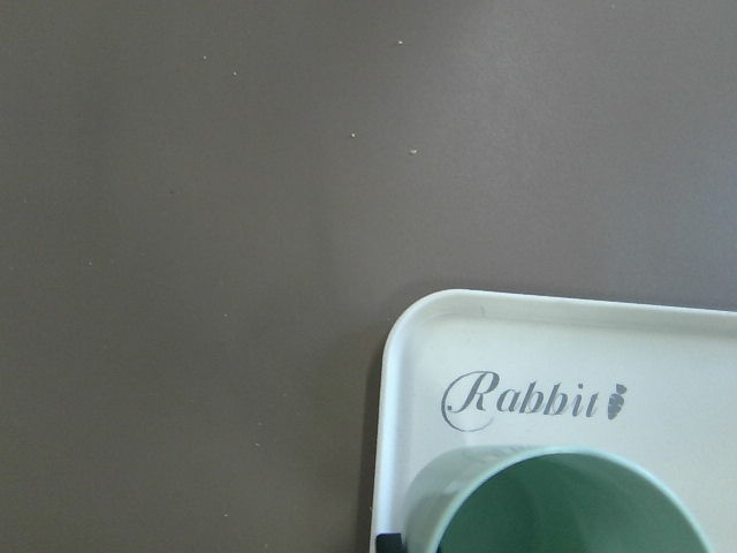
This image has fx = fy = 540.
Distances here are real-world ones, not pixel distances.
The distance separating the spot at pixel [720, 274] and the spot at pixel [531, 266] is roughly 0.099 m.
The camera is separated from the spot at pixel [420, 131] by 0.272 m.
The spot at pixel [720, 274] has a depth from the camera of 0.271 m.
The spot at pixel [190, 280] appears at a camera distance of 0.246 m.
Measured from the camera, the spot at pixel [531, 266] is 0.263 m away.
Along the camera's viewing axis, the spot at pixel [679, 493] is 0.245 m out.
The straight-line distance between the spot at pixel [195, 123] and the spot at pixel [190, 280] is 0.078 m.
